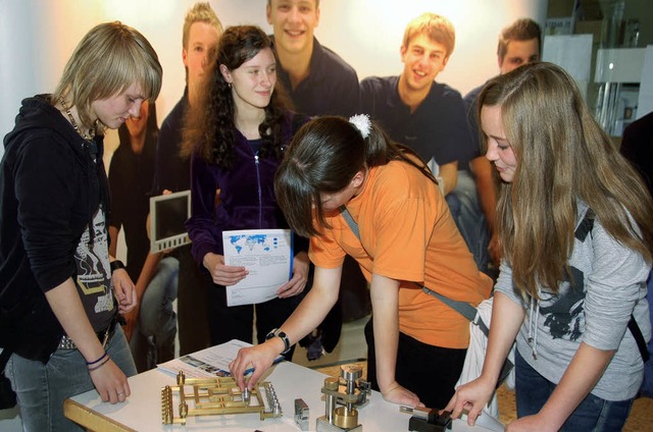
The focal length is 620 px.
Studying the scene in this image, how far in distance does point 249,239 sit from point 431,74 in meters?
1.90

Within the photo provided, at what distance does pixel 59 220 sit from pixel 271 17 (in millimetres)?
2132

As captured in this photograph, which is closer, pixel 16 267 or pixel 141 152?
pixel 16 267

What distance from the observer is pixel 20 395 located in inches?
67.7

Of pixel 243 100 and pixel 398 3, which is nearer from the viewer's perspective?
pixel 243 100

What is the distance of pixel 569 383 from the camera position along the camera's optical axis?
1454 mm

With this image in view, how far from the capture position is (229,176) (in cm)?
253

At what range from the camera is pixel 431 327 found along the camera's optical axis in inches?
75.1

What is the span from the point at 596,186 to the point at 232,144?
1473 mm

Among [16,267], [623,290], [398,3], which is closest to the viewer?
[623,290]

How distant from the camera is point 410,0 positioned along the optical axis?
3750mm

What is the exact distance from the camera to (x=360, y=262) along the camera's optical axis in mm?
2000

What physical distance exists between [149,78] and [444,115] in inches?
97.6

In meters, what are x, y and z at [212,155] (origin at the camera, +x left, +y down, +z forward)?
(0.46, -0.24, 2.50)

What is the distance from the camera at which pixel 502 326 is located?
5.69ft

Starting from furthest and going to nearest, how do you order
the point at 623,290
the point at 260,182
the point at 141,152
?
the point at 141,152, the point at 260,182, the point at 623,290

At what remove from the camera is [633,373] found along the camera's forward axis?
1562mm

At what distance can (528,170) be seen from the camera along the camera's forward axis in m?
1.49

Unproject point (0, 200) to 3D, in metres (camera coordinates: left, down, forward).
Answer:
(0.86, -0.04, 1.64)

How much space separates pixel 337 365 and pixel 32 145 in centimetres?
272

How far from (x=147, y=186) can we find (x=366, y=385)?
5.98 ft

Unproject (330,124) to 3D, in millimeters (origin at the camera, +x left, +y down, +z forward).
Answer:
(-10, -249, 1700)

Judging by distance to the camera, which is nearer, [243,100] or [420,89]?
[243,100]
